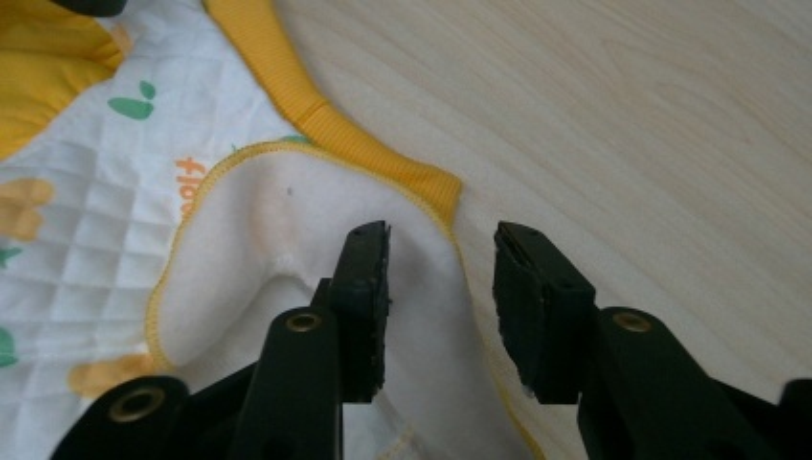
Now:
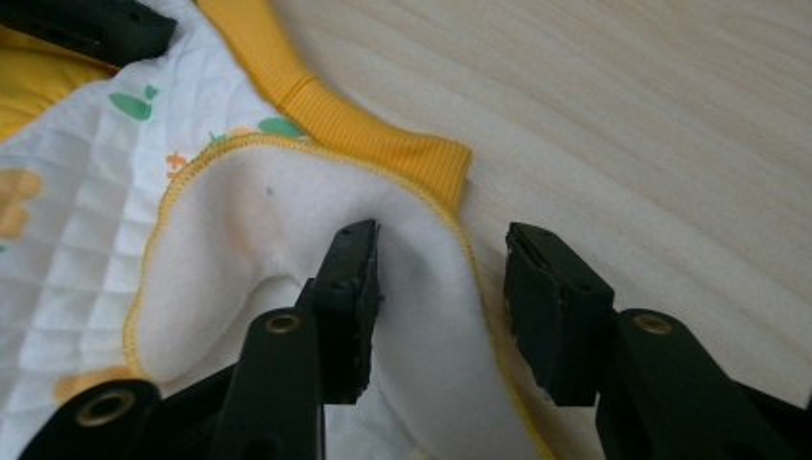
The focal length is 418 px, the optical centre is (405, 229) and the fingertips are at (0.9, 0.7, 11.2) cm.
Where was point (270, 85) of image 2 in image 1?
[287, 104]
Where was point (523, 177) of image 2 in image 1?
[489, 206]
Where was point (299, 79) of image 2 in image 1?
[314, 102]
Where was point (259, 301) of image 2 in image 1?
[266, 299]
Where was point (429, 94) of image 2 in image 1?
[413, 126]
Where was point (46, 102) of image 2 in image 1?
[51, 111]
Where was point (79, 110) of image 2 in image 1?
[83, 119]
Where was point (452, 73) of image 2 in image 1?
[434, 108]
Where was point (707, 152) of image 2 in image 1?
[639, 197]
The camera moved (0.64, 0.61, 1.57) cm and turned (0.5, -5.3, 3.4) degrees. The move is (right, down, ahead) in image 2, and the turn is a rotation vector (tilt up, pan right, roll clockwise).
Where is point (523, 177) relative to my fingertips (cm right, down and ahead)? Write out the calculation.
In image 1: (489, 206)
Lens distortion: small
Without the rotation = (489, 206) rotated by (-0.5, 5.3, -3.4) degrees = (529, 203)
Parallax in y = 203 - 177 = 26 px
Pixels from centre = 203 - 229 = -26 px
Depth = (focal length * move down - pixels from centre * move ahead) / parallax = (418 * 0.61 - (-26) * 1.57) / 26 = (254.98 - (-40.82)) / 26 = 295.8 / 26 = 11.4 cm
Right of the camera = (x - centre x) * depth / focal length = (523 - 405) * 11.4 / 418 = 3.2 cm
Down from the camera = (y - centre y) * depth / focal length = (177 - 229) * 11.4 / 418 = -1.4 cm
From the fingertips = (right, down, depth) - fingertips = (3.2, -1.4, 11.4) - (0.9, 0.7, 11.2) = (2.3, -2.1, 0.2) cm
Between the fingers? no
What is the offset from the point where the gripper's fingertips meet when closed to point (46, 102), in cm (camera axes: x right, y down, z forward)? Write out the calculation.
In image 1: (51, 111)
Lens distortion: small
Without the rotation = (51, 111) rotated by (-0.5, 5.3, -3.4) degrees = (108, 142)
Parallax in x = 108 - 46 = 62 px
Pixels from centre = 108 - 405 = -297 px
Depth = (focal length * move right - pixels from centre * move ahead) / parallax = (418 * 0.64 - (-297) * 1.57) / 62 = (267.52 - (-466.29)) / 62 = 733.81 / 62 = 11.8 cm
Right of the camera = (x - centre x) * depth / focal length = (46 - 405) * 11.8 / 418 = -10.1 cm
Down from the camera = (y - centre y) * depth / focal length = (102 - 229) * 11.8 / 418 = -3.6 cm
From the fingertips = (right, down, depth) - fingertips = (-10.1, -3.6, 11.8) - (0.9, 0.7, 11.2) = (-11.0, -4.3, 0.6) cm
Between the fingers? no
